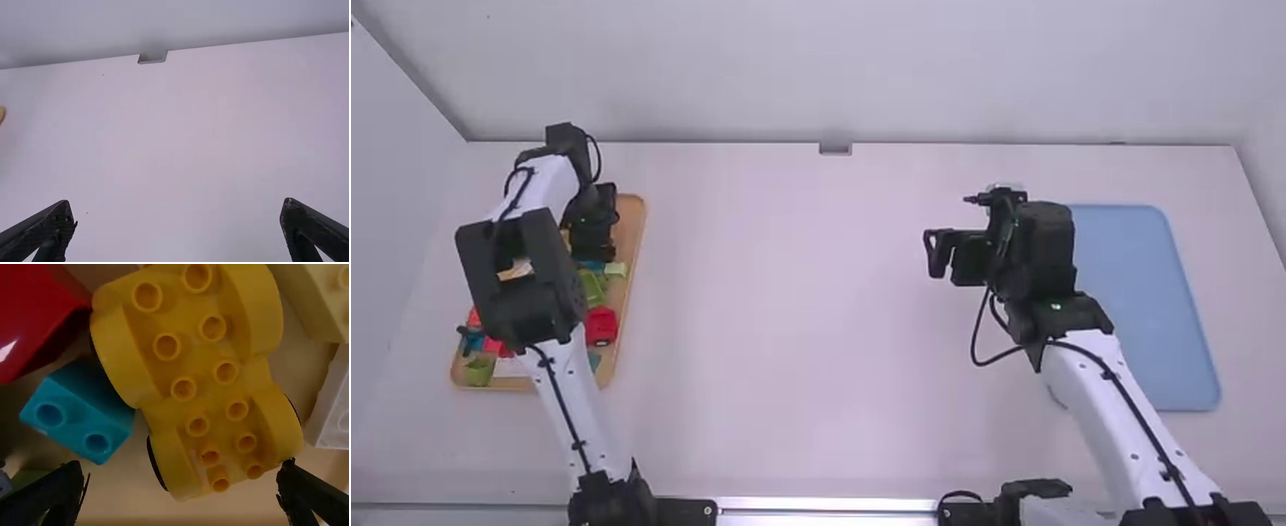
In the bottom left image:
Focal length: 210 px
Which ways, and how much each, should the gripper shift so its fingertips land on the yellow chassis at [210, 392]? That's 11 millimetres right, 40 millimetres up and 0 millimetres forward.
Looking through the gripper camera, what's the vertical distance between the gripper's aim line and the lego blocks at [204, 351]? I'd say 55 millimetres up.
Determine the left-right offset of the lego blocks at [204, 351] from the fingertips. 8 millimetres right, roughly.
